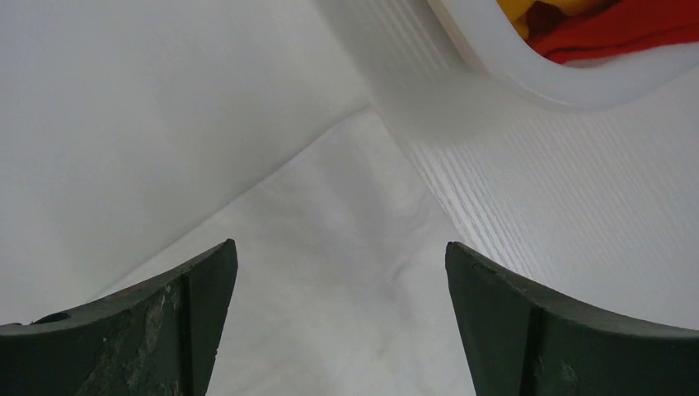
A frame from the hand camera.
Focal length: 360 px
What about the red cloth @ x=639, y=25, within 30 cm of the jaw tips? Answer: yes
